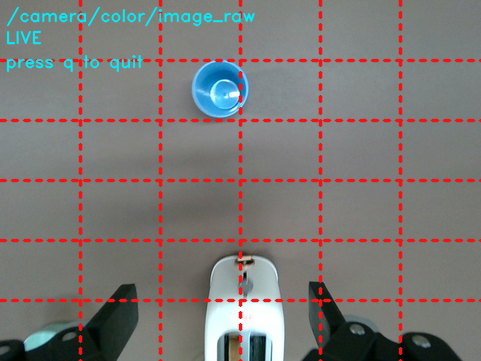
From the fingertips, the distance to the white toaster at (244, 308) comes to 0.32m.
